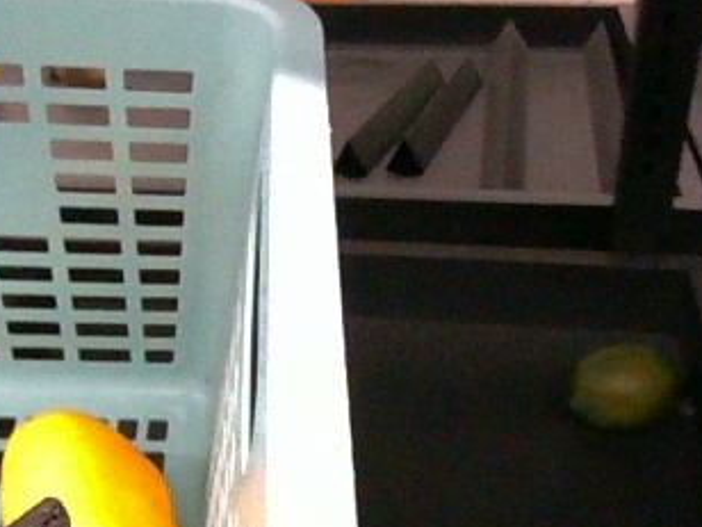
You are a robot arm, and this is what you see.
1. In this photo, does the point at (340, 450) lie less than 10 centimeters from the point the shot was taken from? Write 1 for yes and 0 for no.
0
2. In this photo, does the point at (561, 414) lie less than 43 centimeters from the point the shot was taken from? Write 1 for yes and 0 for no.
0
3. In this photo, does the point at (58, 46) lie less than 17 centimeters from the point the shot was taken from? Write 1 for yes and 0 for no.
0
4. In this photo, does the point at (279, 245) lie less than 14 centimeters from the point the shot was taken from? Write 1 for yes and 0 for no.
0
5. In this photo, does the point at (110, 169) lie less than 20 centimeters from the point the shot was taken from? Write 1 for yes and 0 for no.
0
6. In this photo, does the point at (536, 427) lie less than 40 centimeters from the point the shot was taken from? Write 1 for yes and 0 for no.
0
